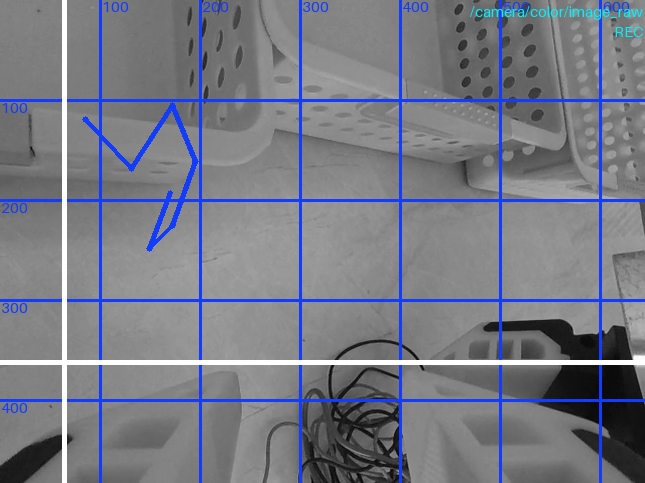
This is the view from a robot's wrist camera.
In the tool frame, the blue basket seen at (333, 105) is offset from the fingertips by 0.01 m right, 0.05 m up and 0.13 m forward.
